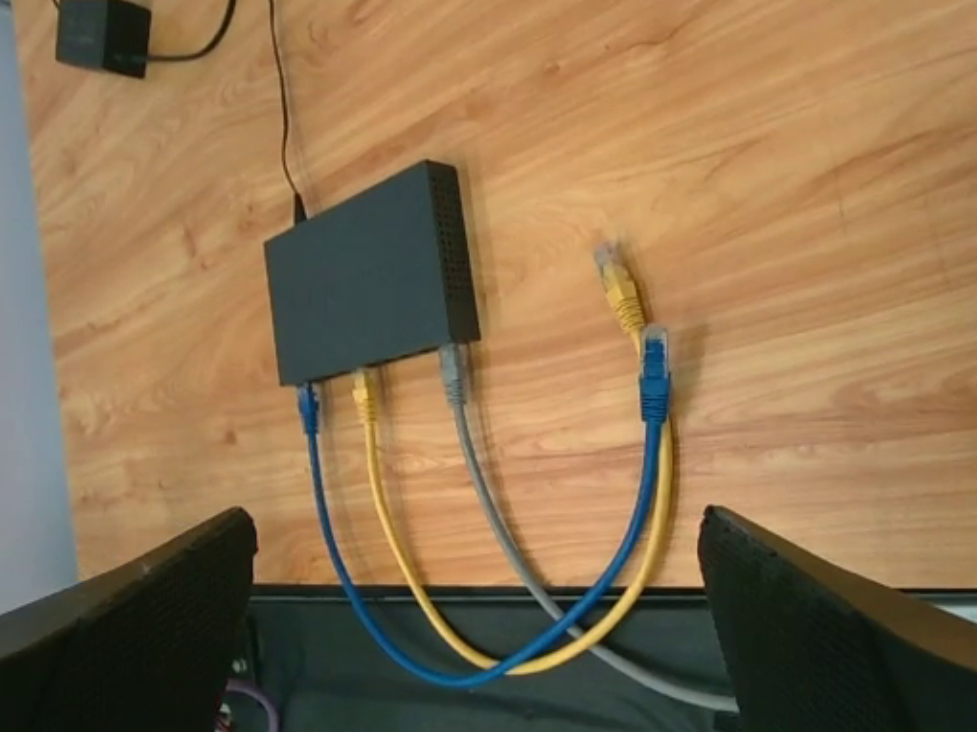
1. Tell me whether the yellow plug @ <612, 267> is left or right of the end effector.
Right
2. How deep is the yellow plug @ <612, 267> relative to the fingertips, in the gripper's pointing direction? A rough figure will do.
0.20 meters
